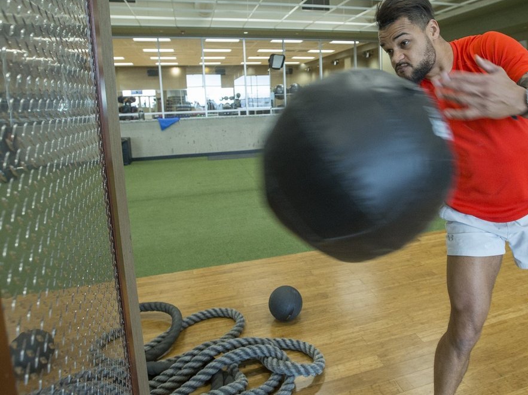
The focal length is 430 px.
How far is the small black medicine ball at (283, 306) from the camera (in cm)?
226.2
